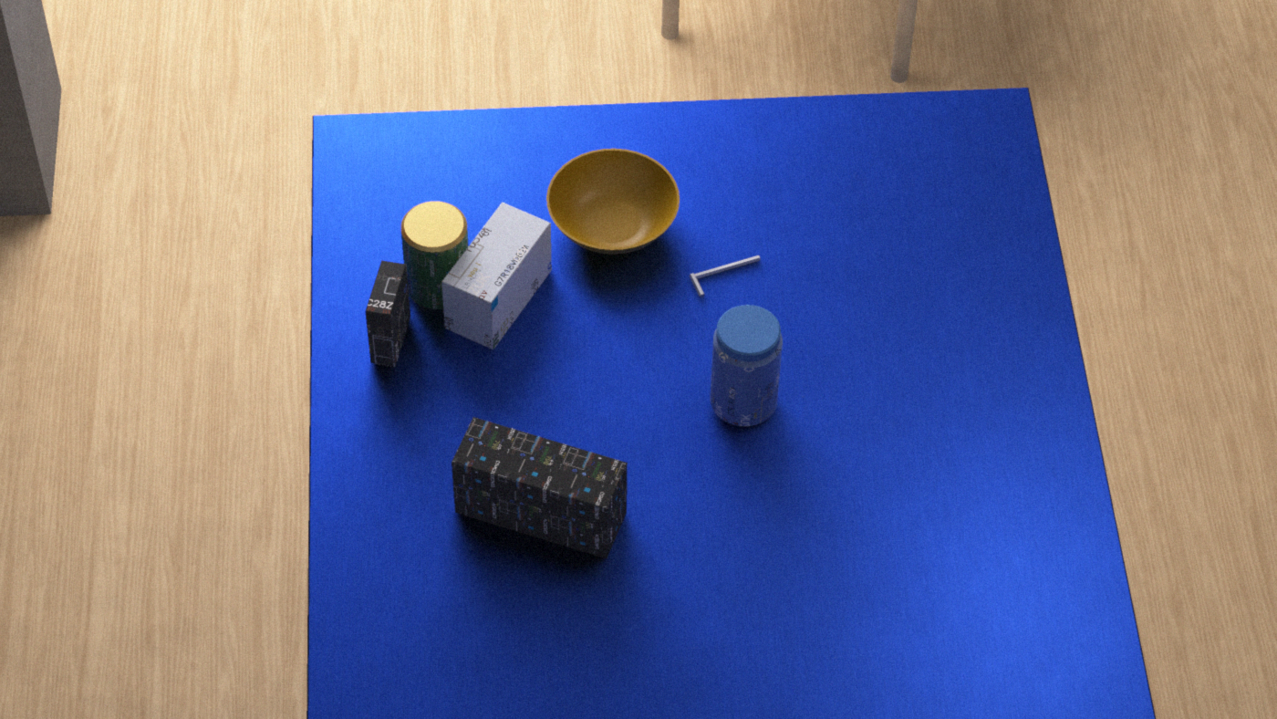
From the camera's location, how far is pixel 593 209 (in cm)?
323.3

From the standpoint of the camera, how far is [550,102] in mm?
4430

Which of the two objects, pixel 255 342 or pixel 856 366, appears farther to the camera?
pixel 255 342

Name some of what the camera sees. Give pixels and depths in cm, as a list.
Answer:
- hex key [718,270]: 317.9 cm
- bowl [613,200]: 324.2 cm

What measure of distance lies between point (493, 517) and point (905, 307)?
21.58 inches

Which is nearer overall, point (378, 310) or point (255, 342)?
point (378, 310)

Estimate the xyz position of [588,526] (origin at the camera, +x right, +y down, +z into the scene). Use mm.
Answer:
(-52, 174, 2906)

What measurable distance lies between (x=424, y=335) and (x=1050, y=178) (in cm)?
153.1

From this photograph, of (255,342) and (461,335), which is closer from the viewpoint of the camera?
(461,335)

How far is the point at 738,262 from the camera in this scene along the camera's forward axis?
3185 mm

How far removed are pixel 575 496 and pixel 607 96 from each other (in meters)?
1.661

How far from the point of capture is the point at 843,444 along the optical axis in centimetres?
303.8

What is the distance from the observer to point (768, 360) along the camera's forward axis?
2.965 m

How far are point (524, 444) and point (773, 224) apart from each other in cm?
48.5

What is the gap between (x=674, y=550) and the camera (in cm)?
295.2

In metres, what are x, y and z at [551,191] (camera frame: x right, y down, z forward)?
(-0.100, -0.194, 3.199)

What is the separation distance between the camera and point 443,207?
10.149 ft

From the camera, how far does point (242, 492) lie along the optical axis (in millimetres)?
3967
